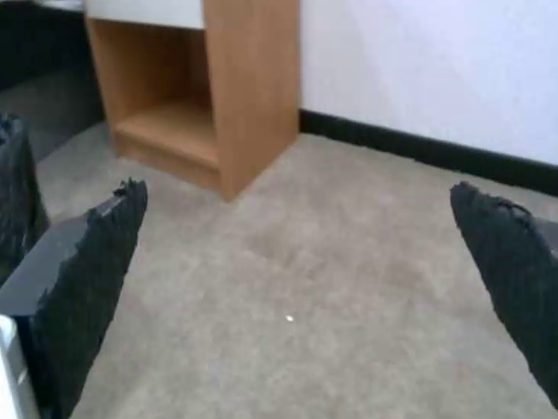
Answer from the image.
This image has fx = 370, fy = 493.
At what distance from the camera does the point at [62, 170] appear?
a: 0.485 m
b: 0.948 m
b
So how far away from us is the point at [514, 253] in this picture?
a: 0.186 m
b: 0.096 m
b
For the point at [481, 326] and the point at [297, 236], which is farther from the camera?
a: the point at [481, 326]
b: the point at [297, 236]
b
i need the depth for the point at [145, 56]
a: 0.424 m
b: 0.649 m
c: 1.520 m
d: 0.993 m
d
